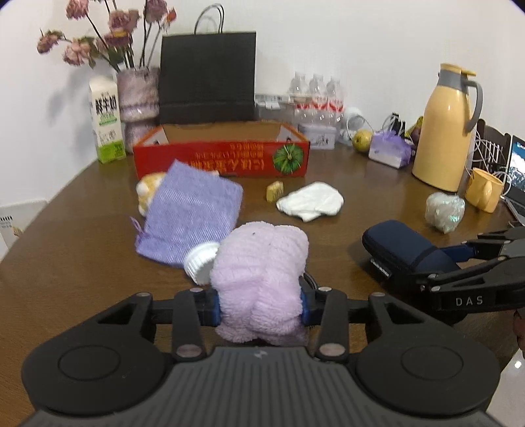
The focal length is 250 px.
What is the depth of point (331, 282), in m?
0.227
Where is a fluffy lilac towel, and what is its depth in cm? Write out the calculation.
Location: (261, 260)
Edges: (211, 283), (298, 284)
Apparent size = √((298 - 211)² + (284 - 283)²) = 87 px
Physical size ≈ 4.5 cm
Depth = focal length · physical size / apparent size = 250 · 4.5 / 87 = 12.9 cm
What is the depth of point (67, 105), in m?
0.554
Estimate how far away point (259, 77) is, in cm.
66.3
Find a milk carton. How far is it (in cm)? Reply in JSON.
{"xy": [104, 110], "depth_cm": 48.0}
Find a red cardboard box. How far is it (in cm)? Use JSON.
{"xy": [238, 148], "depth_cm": 41.5}
